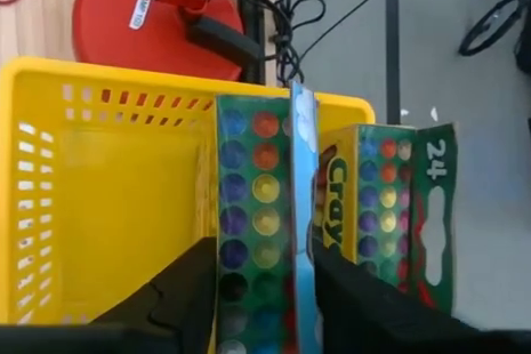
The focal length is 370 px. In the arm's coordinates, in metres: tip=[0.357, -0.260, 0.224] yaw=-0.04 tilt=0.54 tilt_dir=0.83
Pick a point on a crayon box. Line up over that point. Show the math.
Crayon box: pixel (255, 186)
Spot straight below the gripper: (265, 250)
Error right in the picture ≈ -0.010 m
Error up in the picture ≈ 0.018 m
Picture right, in the arm's axes = (cos(yaw), sin(yaw)) = (cos(-0.04), sin(-0.04)) = (0.999, -0.040)
Picture up, in the arm's axes = (-sin(yaw), cos(yaw)) = (0.040, 0.999)
Move = error right * picture right + error up * picture up = -0.010 * (0.999, -0.040) + 0.018 * (0.040, 0.999) = (-0.009, 0.018) m
Target = tip + move = (0.357, -0.260) + (-0.009, 0.018) = (0.348, -0.242) m
Distance to move = sqrt((-0.009)^2 + 0.018^2) = 0.02012 m
Already lined up (within 0.02 m)? 0.02012 >= 0.02, so no
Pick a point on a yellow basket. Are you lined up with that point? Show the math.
Yellow basket: pixel (96, 210)
Spot straight below the gripper: (265, 250)
Error right in the picture ≈ -0.044 m
Error up in the picture ≈ 0.010 m
Picture right, in the arm's axes = (cos(yaw), sin(yaw)) = (cos(-0.04), sin(-0.04)) = (0.999, -0.040)
Picture up, in the arm's axes = (-sin(yaw), cos(yaw)) = (0.040, 0.999)
Move = error right * picture right + error up * picture up = -0.044 * (0.999, -0.040) + 0.010 * (0.040, 0.999) = (-0.044, 0.012) m
Target = tip + move = (0.357, -0.260) + (-0.044, 0.012) = (0.313, -0.248) m
Distance to move = sqrt((-0.044)^2 + 0.012^2) = 0.046 m
Lined up (within 0.02 m)? 0.046 >= 0.02, so no
